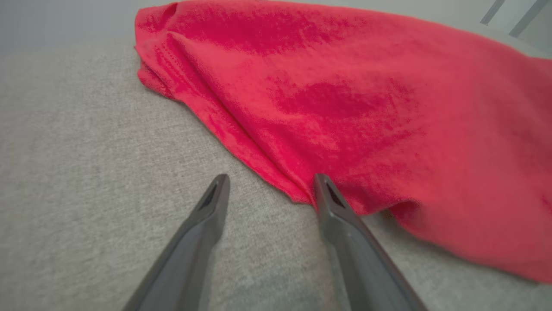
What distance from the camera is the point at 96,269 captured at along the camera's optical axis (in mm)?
78

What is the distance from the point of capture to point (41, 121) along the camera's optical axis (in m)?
0.12

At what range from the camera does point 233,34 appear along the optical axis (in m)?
0.14

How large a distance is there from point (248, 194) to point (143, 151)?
0.191 ft

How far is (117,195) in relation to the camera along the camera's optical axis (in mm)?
95

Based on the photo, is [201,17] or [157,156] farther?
[201,17]

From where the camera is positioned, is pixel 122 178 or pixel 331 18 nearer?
pixel 122 178

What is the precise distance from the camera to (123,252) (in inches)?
3.23

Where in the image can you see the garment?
(366, 112)

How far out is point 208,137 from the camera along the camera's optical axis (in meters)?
0.12

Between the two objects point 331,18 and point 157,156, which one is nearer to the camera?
point 157,156

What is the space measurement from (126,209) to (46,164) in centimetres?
5.4

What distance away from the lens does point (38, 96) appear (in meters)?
0.13

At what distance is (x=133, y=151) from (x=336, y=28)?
14.2 cm

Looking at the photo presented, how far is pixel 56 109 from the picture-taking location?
0.417 ft

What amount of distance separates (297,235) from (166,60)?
136 mm

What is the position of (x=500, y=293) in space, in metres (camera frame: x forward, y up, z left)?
(0.086, -0.063, -0.100)

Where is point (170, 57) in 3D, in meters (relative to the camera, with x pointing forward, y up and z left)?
(0.142, 0.063, 0.070)
